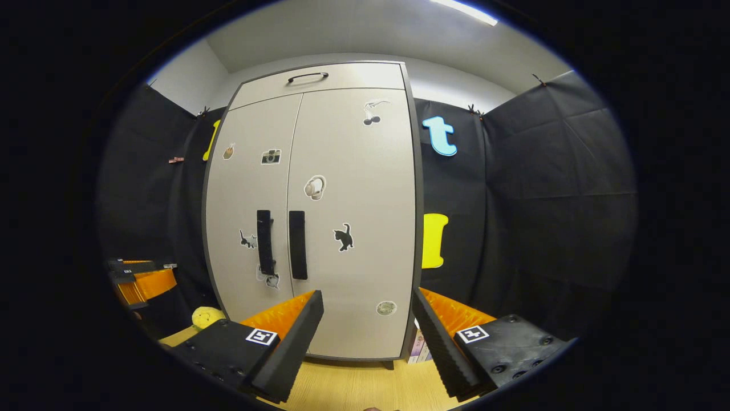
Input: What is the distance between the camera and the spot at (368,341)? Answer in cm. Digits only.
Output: 32.1
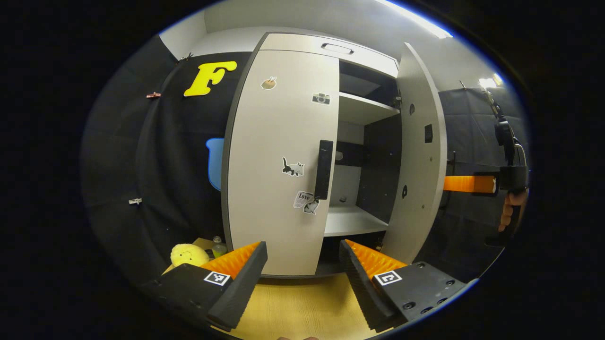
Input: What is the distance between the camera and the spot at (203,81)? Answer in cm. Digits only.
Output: 59.1
